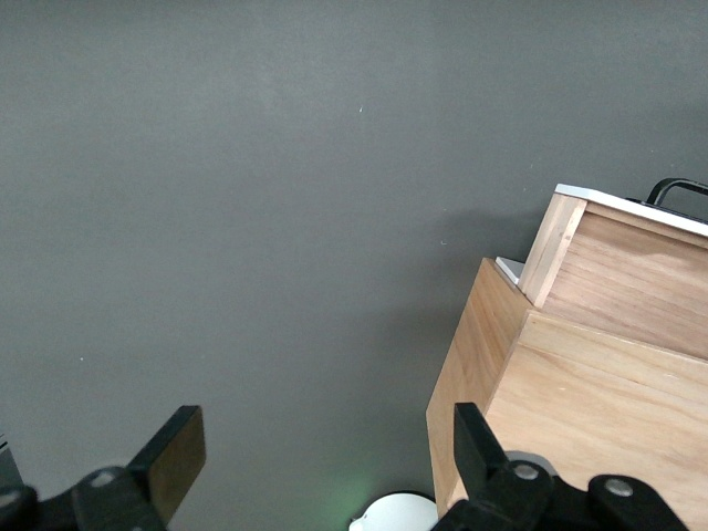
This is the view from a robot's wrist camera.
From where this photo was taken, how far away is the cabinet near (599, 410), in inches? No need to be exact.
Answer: 16
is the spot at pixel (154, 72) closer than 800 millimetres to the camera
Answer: Yes
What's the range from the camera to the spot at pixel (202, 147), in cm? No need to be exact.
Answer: 57
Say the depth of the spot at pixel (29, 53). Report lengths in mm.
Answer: 557
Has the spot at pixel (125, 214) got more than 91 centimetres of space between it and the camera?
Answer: No
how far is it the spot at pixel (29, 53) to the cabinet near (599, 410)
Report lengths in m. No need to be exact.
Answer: 0.79
